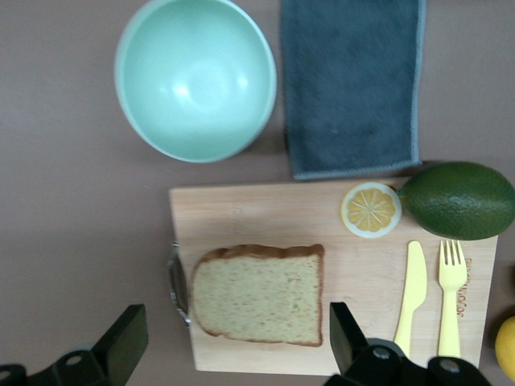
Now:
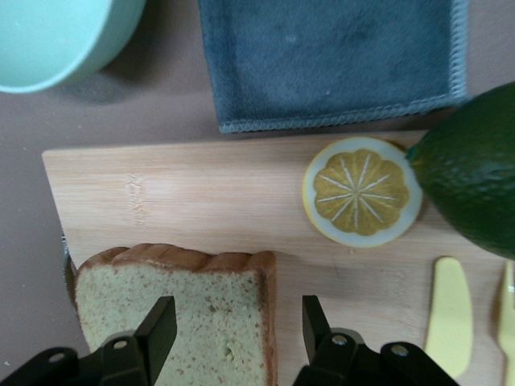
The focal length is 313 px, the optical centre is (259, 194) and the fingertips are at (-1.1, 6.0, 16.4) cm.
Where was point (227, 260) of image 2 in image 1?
[298, 250]
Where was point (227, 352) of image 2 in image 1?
[294, 306]
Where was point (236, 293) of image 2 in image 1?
[304, 268]
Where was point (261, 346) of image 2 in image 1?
[317, 299]
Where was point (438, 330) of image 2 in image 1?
[410, 281]
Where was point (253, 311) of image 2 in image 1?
[314, 278]
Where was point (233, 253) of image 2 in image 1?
[298, 247]
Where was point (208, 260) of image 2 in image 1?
[285, 252]
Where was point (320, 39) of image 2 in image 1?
[350, 132]
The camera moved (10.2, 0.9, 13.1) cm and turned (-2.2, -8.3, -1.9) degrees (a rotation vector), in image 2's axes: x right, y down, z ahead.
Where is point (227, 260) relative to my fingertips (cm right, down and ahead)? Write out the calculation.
Same point in image 1: (298, 250)
Lens distortion: small
Corrected for the turn = (298, 250) rotated by (2.2, 8.3, 1.9) degrees = (343, 241)
Disparity in x = 343 - 227 = 116 px
Pixels from centre = 343 - 259 = 84 px
Depth = (focal length * move right - pixels from centre * move ahead) / disparity = (313 * 10.2 - 84 * 13.1) / 116 = (3192.6 - 1100.4) / 116 = 2092.2 / 116 = 18.0 cm
Right of the camera = (x - centre x) * depth / focal length = (227 - 259) * 18.0 / 313 = -1.8 cm
Down from the camera = (y - centre y) * depth / focal length = (260 - 194) * 18.0 / 313 = 3.8 cm
From the fingertips = (right, down, depth) - fingertips = (-1.8, 3.8, 18.0) - (-1.1, 6.0, 16.4) = (-0.7, -2.2, 1.6) cm
Would closing now pinch that exact spot? no
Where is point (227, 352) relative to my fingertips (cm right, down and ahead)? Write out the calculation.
Same point in image 1: (294, 306)
Lens distortion: small
Corrected for the turn = (294, 306) rotated by (2.2, 8.3, 1.9) degrees = (337, 297)
Disparity in x = 337 - 227 = 110 px
Pixels from centre = 337 - 259 = 78 px
Depth = (focal length * move right - pixels from centre * move ahead) / disparity = (313 * 10.2 - 78 * 13.1) / 110 = (3192.6 - 1021.8) / 110 = 2170.8 / 110 = 19.7 cm
Right of the camera ≈ -2.0 cm
Down from the camera ≈ 10.1 cm
From the fingertips = (right, down, depth) - fingertips = (-2.0, 10.1, 19.7) - (-1.1, 6.0, 16.4) = (-0.9, 4.1, 3.3) cm
Would closing now pinch that exact spot? no
